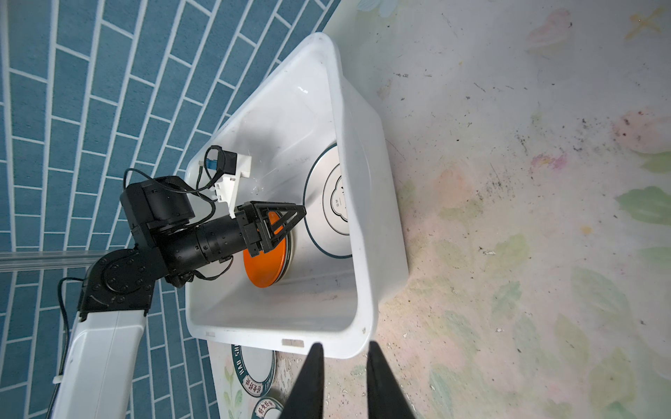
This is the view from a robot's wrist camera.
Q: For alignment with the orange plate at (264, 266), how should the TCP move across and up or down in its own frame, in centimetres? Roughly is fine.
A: left 15 cm and down 21 cm
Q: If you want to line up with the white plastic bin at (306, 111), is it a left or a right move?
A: left
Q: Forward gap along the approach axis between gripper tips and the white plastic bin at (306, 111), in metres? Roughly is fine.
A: 0.34 m
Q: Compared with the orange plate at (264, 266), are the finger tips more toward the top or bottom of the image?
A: bottom
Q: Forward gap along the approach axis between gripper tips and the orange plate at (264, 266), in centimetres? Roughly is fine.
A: 33 cm
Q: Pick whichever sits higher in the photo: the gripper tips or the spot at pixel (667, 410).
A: the gripper tips
